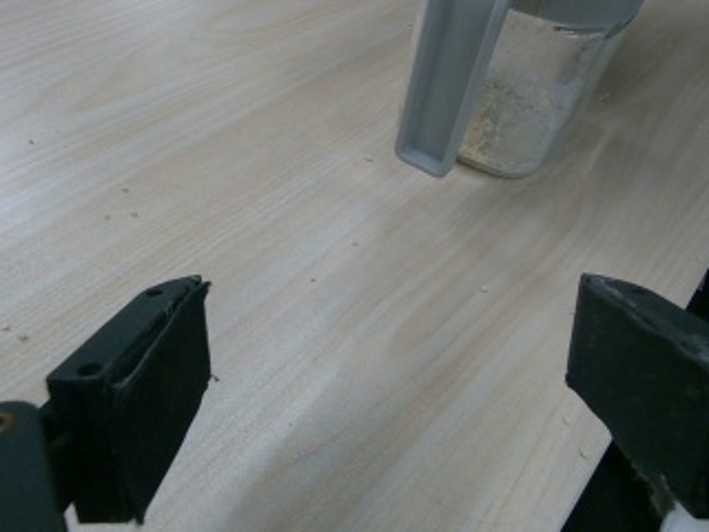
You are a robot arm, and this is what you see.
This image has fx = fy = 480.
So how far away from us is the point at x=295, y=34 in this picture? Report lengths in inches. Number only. 10.2
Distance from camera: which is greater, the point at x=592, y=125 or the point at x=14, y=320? point at x=592, y=125
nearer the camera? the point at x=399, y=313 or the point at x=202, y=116 point at x=399, y=313
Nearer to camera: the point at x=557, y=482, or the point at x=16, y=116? point at x=557, y=482
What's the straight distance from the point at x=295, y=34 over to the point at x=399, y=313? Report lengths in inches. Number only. 7.0
